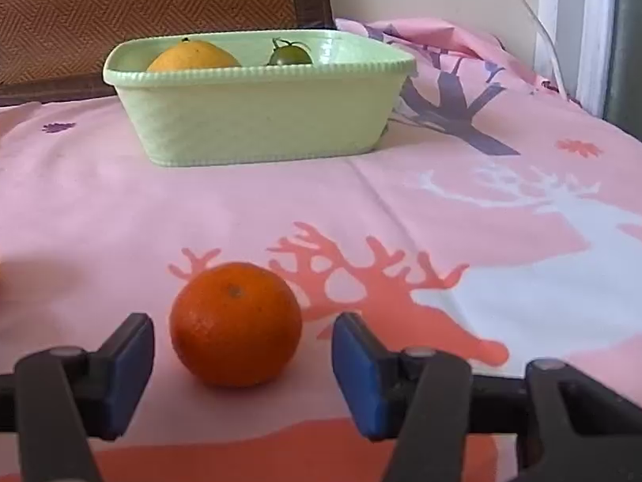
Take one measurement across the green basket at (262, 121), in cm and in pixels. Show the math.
True size ≈ 14.7 cm
Opposite edges: (122, 103), (402, 88)
Size in pixels = √((402 − 122)² + (103 − 88)²) = 280 px
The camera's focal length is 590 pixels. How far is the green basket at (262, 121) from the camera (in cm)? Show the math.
Distance = focal length × true size / size in pixels = 590 × 14.7 / 280 = 31.0 cm
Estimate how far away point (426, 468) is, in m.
0.062
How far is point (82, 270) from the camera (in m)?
0.219
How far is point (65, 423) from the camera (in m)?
0.072
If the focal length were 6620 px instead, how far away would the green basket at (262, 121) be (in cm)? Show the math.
Distance = focal length × true size / size in pixels = 6620 × 14.7 / 280 = 347.6 cm
